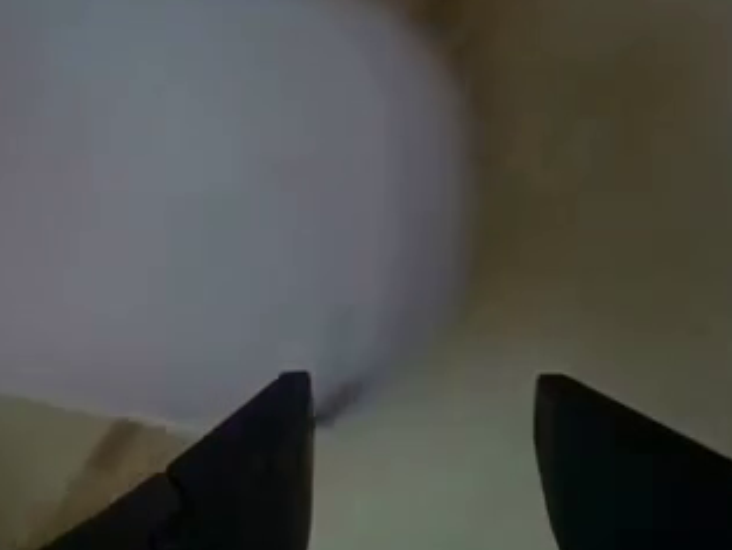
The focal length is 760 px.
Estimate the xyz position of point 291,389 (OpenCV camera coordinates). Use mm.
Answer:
(-10, 15, 98)

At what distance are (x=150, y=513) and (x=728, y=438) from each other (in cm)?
8.8

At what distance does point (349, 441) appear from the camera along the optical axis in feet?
0.424

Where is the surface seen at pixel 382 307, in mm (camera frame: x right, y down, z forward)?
(3, 5, 121)

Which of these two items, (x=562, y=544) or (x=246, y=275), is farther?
(x=246, y=275)

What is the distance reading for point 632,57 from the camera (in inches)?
4.09

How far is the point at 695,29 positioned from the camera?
10.1cm

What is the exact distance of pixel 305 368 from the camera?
0.420 feet

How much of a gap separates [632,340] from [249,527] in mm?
70

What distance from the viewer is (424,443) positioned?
0.125 meters

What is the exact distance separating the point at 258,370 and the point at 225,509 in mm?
67

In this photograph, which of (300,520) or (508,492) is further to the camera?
(508,492)

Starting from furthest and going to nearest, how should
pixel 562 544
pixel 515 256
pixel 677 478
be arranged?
1. pixel 515 256
2. pixel 562 544
3. pixel 677 478

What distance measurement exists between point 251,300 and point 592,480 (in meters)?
0.065

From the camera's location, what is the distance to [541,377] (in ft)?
0.349

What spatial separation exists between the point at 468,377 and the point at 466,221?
0.025 m

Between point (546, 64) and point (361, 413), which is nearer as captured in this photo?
point (546, 64)

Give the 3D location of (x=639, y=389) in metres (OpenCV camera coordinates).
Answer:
(0.042, 0.017, 0.115)

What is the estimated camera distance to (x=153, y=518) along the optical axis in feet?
0.208

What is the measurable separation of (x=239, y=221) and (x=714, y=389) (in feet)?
0.258

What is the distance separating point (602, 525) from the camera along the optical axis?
0.276 ft

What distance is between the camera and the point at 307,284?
12.4 cm

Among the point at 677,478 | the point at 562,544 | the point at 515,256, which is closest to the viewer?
the point at 677,478
